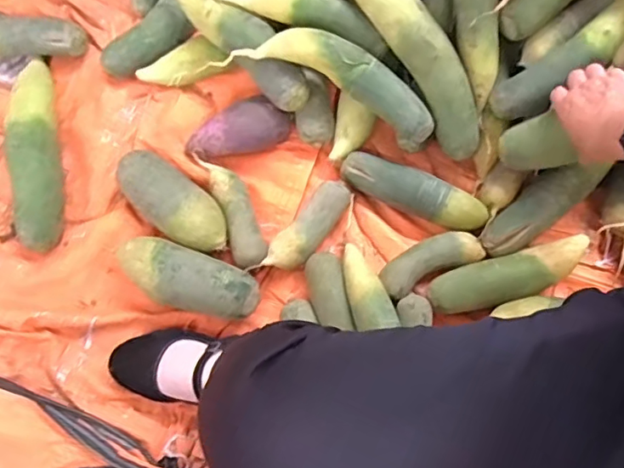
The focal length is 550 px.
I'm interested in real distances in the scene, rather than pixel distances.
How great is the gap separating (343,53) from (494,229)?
29.3 centimetres

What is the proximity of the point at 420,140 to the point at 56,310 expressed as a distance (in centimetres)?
52.3

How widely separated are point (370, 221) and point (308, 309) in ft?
0.509

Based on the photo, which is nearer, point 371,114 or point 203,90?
point 371,114

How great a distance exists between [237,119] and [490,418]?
552 millimetres

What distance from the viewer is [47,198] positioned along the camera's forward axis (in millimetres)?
762

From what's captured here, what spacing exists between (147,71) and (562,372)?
0.690 meters

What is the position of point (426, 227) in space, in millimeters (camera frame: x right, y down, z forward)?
(158, -8, 741)

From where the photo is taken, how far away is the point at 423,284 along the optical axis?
710 mm

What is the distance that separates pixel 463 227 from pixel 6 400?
0.618 meters

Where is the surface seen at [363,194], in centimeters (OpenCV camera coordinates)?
(7.3, -5.2, 75.3)

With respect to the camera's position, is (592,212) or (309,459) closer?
(309,459)

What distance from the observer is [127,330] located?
723 mm

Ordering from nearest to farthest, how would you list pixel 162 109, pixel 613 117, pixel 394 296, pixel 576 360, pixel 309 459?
pixel 309 459 → pixel 576 360 → pixel 613 117 → pixel 394 296 → pixel 162 109

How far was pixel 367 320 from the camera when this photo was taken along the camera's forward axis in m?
0.636

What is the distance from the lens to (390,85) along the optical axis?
69.4cm

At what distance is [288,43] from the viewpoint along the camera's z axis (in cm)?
68.2

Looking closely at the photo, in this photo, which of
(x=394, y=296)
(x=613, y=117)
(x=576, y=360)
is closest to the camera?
(x=576, y=360)

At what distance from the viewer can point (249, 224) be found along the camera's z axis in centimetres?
71.8

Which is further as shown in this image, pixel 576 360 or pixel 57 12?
pixel 57 12

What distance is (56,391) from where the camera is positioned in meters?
0.717

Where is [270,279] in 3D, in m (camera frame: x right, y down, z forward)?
(-0.053, 0.061, 0.732)

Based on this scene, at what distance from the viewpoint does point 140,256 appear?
2.243 feet
